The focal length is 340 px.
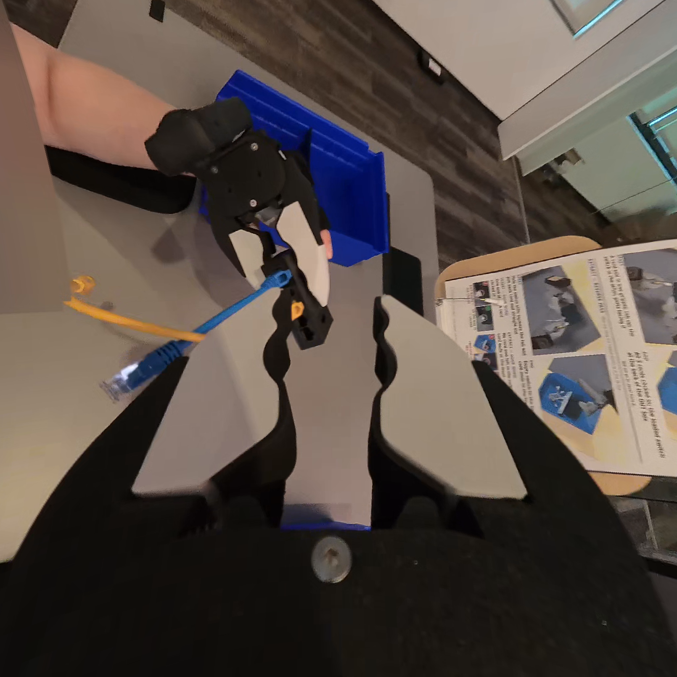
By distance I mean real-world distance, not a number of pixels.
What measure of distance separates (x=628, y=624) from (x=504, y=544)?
16mm

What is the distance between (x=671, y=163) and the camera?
3.618 m

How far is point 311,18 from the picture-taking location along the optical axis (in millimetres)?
1906

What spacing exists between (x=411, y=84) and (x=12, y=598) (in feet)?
10.090

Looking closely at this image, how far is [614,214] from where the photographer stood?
4320mm

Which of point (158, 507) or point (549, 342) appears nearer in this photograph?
point (158, 507)

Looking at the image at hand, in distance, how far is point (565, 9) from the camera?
2.354 metres

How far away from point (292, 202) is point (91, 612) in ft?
0.897

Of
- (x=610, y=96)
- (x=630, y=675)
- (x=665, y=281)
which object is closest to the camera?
(x=630, y=675)

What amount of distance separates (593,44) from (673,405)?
351.6cm

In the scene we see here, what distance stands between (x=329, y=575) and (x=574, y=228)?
474.4 centimetres

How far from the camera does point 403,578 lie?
4.9 centimetres

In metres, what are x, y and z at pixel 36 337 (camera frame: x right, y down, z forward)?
(-0.328, -0.003, 0.361)

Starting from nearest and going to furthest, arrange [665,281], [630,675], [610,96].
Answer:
1. [630,675]
2. [665,281]
3. [610,96]

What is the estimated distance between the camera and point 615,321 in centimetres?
43.8

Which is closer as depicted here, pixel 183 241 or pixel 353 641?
pixel 353 641

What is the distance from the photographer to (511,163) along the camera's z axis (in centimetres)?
317.1

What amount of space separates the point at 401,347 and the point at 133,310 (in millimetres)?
427

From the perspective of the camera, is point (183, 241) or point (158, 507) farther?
point (183, 241)

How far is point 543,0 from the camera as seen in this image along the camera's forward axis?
2254 mm

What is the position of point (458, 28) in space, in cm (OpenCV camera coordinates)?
(88.1, -229.5, 240.9)

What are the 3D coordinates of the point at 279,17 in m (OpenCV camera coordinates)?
(-0.325, -1.751, 1.754)

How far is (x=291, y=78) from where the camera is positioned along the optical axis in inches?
67.10
